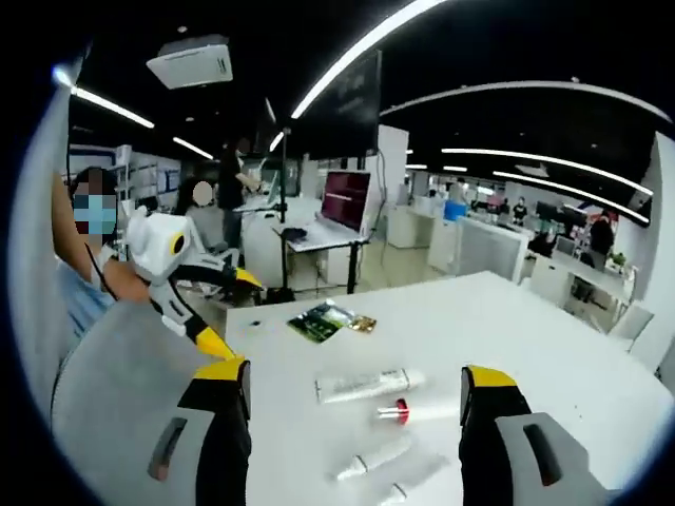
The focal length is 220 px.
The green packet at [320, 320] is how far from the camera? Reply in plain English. Estimated at 0.53 metres.
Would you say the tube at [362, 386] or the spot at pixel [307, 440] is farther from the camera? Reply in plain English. The tube at [362, 386] sits farther back.
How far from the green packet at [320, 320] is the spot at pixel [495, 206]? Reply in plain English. About 5.72 metres apart.
